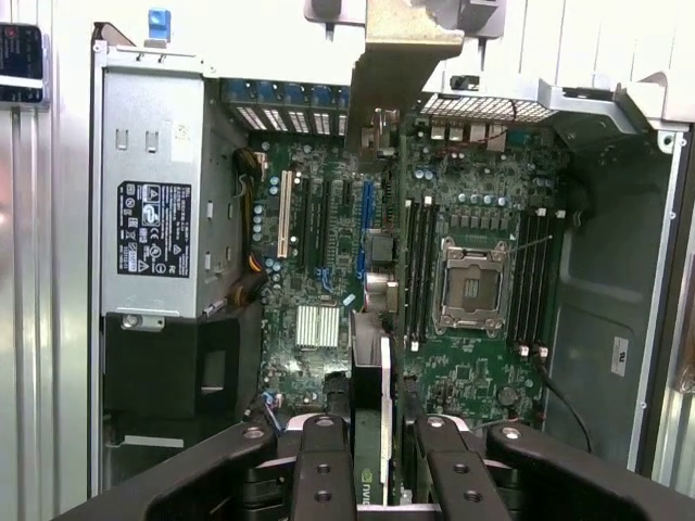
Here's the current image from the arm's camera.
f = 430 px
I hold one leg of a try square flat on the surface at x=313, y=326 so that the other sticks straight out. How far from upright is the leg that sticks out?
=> 3°
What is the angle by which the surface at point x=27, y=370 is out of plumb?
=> 90°
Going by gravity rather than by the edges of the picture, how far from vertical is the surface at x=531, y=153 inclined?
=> 83°
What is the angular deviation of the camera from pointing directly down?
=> 4°
